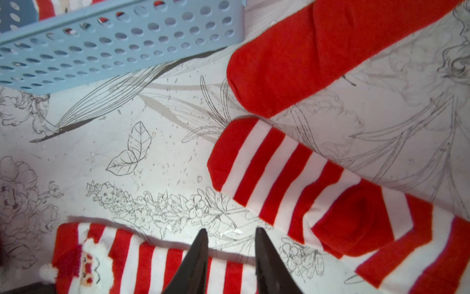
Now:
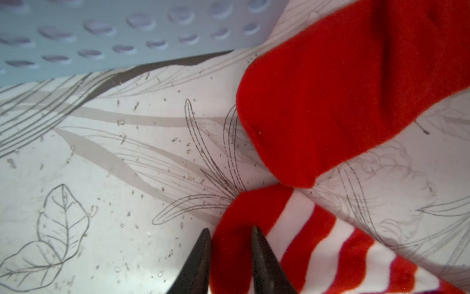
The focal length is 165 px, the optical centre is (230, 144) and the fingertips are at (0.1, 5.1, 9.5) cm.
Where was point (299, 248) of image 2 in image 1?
[262, 154]
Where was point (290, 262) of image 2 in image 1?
[257, 162]
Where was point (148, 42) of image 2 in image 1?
[182, 45]
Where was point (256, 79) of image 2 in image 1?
[237, 59]
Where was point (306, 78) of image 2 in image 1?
[266, 57]
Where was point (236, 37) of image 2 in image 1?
[223, 39]
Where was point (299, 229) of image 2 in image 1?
[263, 143]
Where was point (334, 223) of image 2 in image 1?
[284, 137]
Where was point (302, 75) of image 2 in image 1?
[263, 55]
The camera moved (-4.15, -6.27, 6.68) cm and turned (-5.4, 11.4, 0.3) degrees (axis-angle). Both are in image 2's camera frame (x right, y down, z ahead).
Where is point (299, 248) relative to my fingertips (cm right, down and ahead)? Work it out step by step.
In image 1: (262, 154)
Lens distortion: small
Corrected for the turn = (262, 154) rotated by (5.4, -11.4, -0.3) degrees = (229, 138)
Disparity in y = 138 - 248 = -110 px
Pixels from centre = 138 - 144 = -6 px
Depth = (focal length * move down - pixels from centre * move ahead) / disparity = (165 * (-6.27) - (-6) * 6.68) / (-110) = (-1034.55 - (-40.08)) / (-110) = -994.47 / (-110) = 9.0 cm
Right of the camera: about 3.7 cm
Down from the camera: about 5.3 cm
Offset = (right, down, depth) - fingertips = (3.7, 5.3, 9.0) - (0.1, 5.1, 9.5) = (3.6, 0.2, -0.5) cm
Would closing now pinch that exact spot? maybe
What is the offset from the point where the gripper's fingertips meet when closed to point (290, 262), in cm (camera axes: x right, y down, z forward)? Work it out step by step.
In image 1: (257, 162)
Lens distortion: small
Corrected for the turn = (257, 162) rotated by (5.4, -11.4, -0.3) degrees = (224, 146)
Disparity in y = 146 - 262 = -116 px
Pixels from centre = 146 - 144 = 2 px
Depth = (focal length * move down - pixels from centre * move ahead) / disparity = (165 * (-6.27) - 2 * 6.68) / (-116) = (-1034.55 - 13.36) / (-116) = -1047.91 / (-116) = 9.0 cm
Right of the camera: about 3.2 cm
Down from the camera: about 6.0 cm
Offset = (right, down, depth) - fingertips = (3.2, 6.0, 9.0) - (0.1, 5.1, 9.5) = (3.1, 0.9, -0.5) cm
Would closing now pinch that exact spot? maybe
